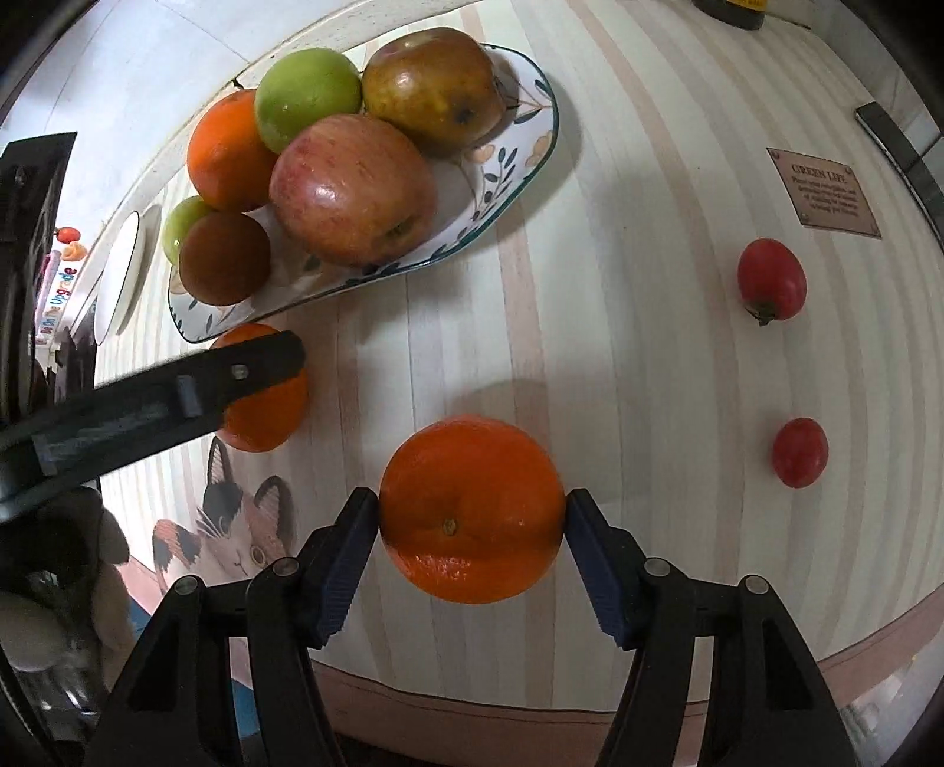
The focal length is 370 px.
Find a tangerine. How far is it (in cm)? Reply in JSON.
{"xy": [470, 491], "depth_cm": 9.2}
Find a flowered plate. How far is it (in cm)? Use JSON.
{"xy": [479, 182], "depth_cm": 14.2}
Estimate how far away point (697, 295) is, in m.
0.122
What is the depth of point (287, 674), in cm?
4.0
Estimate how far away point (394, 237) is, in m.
0.118
